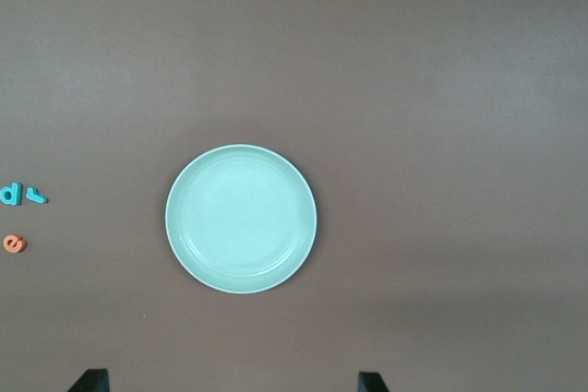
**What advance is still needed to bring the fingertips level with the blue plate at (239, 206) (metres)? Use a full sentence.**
For the fingertips to be even with the blue plate at (239, 206), the arm must advance 0.414 m.

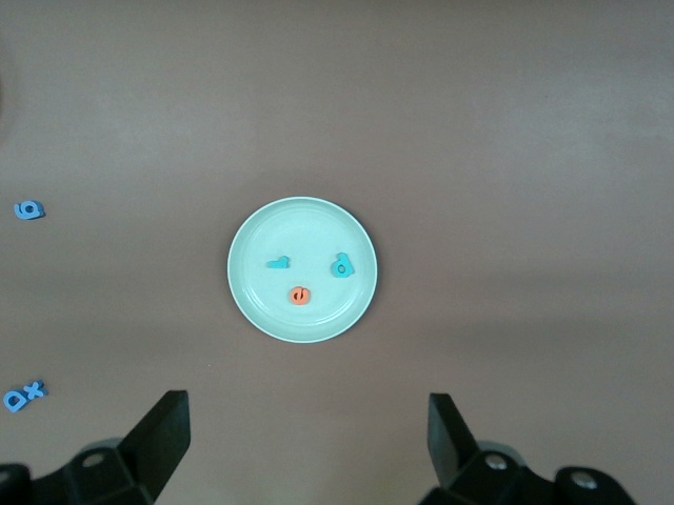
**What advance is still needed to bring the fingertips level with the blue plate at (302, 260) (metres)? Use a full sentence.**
For the fingertips to be even with the blue plate at (302, 260), the arm must advance 0.398 m.

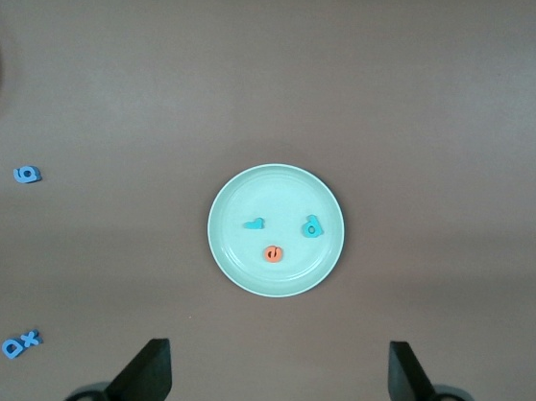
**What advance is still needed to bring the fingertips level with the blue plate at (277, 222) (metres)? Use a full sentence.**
For the fingertips to be even with the blue plate at (277, 222), the arm must advance 0.398 m.

